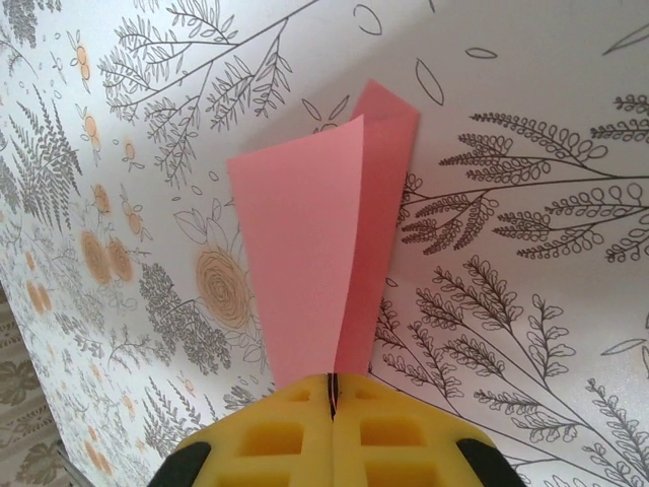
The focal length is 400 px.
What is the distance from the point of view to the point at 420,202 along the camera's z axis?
11.1 centimetres

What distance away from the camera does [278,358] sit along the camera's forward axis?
17.3cm

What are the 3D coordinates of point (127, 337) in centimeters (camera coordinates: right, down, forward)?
(-14.5, 6.8, 28.4)

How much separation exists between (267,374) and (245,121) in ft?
0.372

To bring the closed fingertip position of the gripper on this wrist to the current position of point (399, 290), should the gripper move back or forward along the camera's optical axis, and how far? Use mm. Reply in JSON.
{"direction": "forward", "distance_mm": 31}

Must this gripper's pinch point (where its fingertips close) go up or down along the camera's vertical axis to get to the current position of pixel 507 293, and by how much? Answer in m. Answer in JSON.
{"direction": "up", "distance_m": 0.022}

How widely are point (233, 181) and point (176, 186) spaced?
45 mm

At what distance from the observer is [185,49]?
0.507ft

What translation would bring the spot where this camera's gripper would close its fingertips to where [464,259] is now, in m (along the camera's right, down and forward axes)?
(0.036, -0.031, 0.014)

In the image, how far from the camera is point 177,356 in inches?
9.46

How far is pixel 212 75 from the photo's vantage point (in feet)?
0.489

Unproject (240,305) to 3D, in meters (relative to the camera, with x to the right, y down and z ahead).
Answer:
(-0.040, 0.029, 0.181)

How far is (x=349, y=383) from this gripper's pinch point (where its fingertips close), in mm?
12

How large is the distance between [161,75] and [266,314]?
0.367 ft

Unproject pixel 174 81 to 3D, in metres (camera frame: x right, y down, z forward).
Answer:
(-0.064, -0.067, 0.164)

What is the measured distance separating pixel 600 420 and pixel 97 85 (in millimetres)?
252

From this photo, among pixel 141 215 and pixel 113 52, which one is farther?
pixel 141 215

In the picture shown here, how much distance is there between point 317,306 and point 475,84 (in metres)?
0.091

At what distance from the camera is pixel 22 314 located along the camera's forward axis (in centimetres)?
48.8

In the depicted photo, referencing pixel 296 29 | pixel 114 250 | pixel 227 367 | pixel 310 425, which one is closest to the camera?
pixel 310 425

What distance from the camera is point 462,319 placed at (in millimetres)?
113

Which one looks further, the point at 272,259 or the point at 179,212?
the point at 179,212

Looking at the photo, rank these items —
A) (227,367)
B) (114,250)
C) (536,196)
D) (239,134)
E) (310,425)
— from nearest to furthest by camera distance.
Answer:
(310,425) → (536,196) → (239,134) → (227,367) → (114,250)

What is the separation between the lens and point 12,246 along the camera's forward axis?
42.1cm

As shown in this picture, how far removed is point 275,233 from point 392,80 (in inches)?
2.80

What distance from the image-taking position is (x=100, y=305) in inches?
11.84

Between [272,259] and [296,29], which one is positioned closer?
[296,29]
